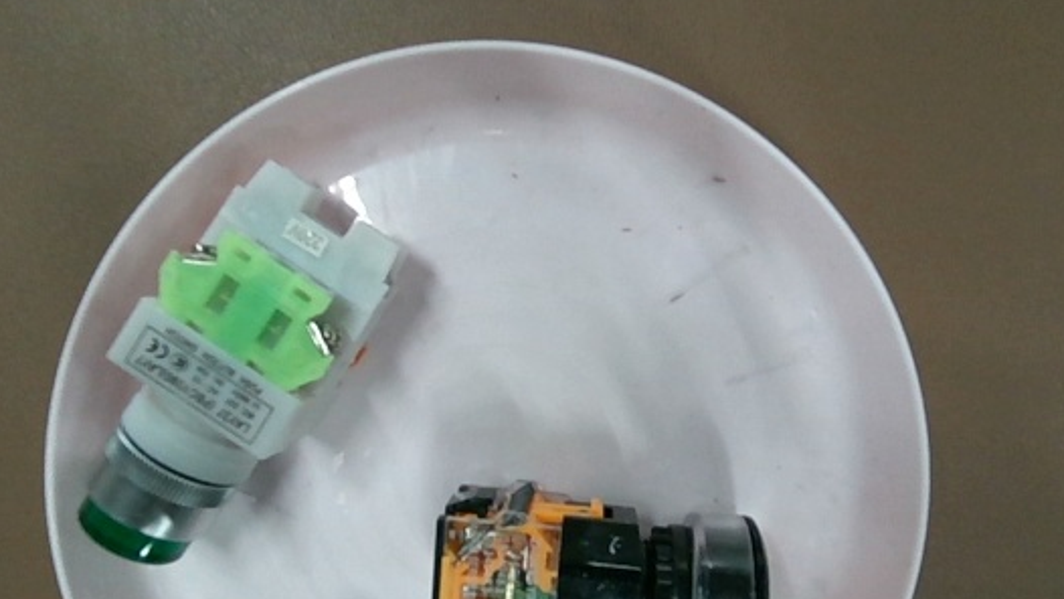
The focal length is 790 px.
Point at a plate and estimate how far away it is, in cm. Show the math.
Pixel: (638, 318)
Opposite edges: (47, 439), (925, 439)
Span in the image = 925 − 47 = 878 px
Real span ≈ 18.3 cm
Distance from the camera = focal length × real span / span in the image = 790 × 18.3 / 878 = 16.5 cm
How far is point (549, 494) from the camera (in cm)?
17.8
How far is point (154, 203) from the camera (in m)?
0.156
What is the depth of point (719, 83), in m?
0.174
